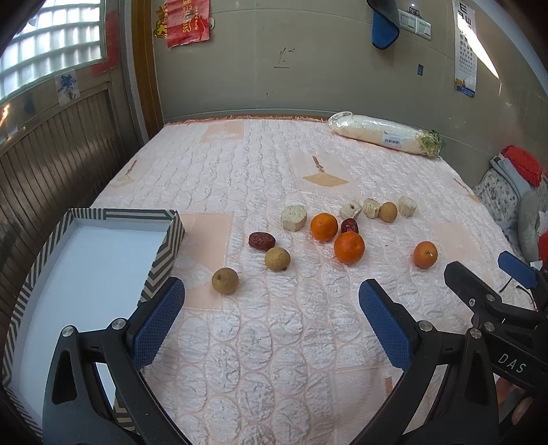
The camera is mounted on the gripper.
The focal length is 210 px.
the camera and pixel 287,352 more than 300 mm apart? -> No.
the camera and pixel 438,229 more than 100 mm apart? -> Yes.
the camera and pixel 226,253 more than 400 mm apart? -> No.
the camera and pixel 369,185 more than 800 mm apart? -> No.
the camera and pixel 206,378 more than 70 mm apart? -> Yes.
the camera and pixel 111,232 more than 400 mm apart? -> No.
